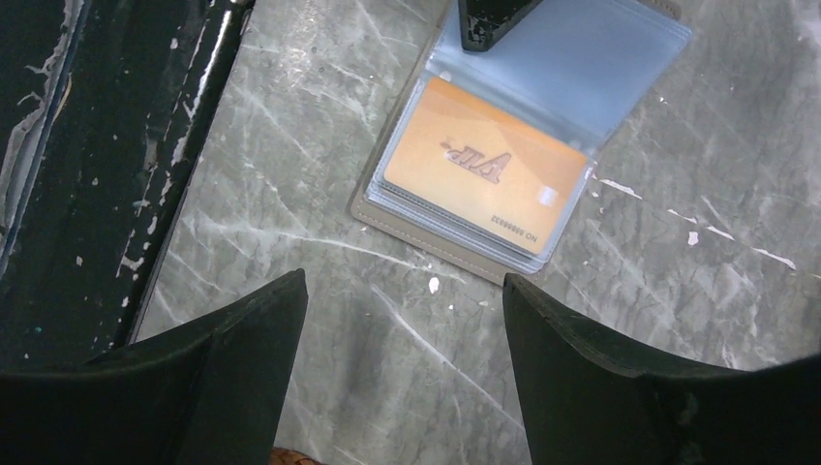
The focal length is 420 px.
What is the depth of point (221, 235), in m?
0.213
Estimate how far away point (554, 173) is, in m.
0.204
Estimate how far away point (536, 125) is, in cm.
20.2
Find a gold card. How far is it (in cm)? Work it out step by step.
Pixel: (474, 162)
Opposite edges: (405, 126), (565, 206)
Span in the image = √((565 − 405)² + (206 − 126)²) = 179 px
Physical span ≈ 8.7 cm
Distance = focal length × physical span ÷ span in the image = 420 × 8.7 ÷ 179 = 20.4 cm
